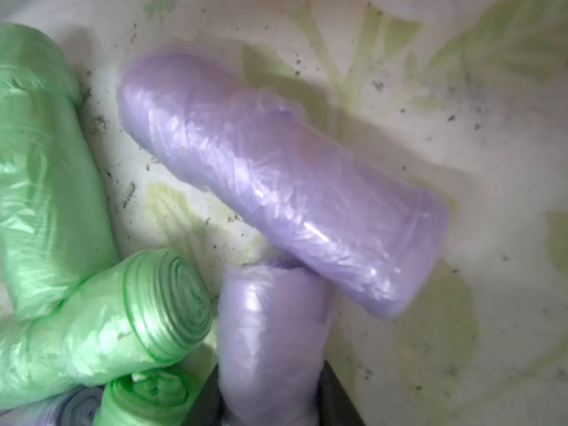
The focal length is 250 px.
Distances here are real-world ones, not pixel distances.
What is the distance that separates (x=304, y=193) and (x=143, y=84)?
0.060 meters

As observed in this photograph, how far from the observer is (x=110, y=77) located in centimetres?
11.8

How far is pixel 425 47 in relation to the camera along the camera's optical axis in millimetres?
89

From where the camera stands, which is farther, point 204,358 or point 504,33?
point 204,358

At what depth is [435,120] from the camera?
88 millimetres

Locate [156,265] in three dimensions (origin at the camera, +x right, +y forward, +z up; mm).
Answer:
(-44, 84, -17)

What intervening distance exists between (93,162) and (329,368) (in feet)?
0.418

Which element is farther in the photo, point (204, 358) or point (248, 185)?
point (204, 358)

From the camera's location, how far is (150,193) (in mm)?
112

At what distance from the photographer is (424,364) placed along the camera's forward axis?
3.41 inches

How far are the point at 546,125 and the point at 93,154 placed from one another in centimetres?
17.5

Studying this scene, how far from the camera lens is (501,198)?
0.273 ft

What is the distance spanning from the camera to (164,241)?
0.362 ft

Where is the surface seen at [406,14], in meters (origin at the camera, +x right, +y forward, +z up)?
(0.040, 0.090, 0.061)

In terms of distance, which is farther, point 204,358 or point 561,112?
point 204,358

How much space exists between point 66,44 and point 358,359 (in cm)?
18.8

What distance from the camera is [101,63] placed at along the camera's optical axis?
0.390 ft

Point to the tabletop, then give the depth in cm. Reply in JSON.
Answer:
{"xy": [503, 147], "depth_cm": 8.4}
